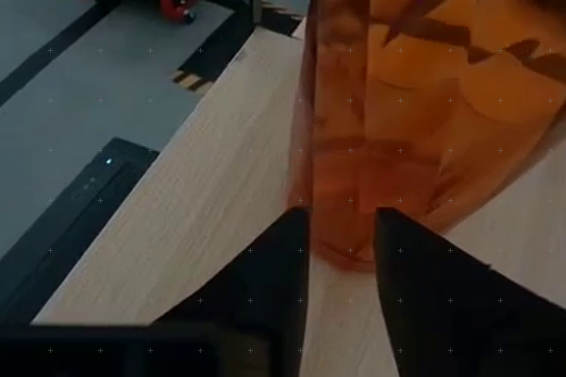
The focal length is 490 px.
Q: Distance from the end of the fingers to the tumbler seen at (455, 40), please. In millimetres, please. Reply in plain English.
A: The gap is 49 millimeters.
